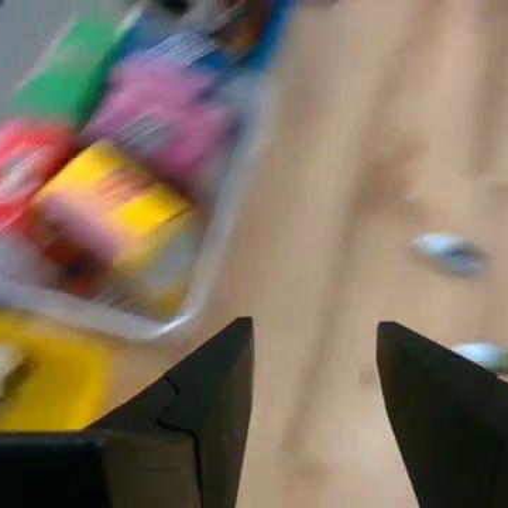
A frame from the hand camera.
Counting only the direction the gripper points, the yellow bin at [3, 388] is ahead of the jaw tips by 16 cm.
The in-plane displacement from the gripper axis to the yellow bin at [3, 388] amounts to 19 cm left and 13 cm down.
